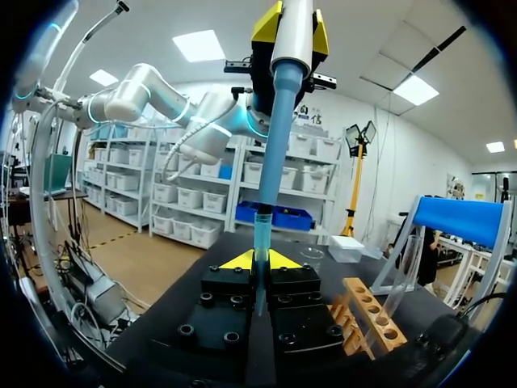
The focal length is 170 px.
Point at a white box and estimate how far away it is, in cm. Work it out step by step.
Location: (214, 202)
Endpoints: (202, 201), (226, 204)
Span in the image = √((226 − 202)² + (204 − 201)²) = 24 px
Real span ≈ 29.4 cm
Depth = focal length × real span ÷ span in the image = 170 × 29.4 ÷ 24 = 208.2 cm
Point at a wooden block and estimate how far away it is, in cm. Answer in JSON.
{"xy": [367, 302], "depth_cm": 18.4}
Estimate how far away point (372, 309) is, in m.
0.165
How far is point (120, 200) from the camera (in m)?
2.148
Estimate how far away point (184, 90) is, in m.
2.470
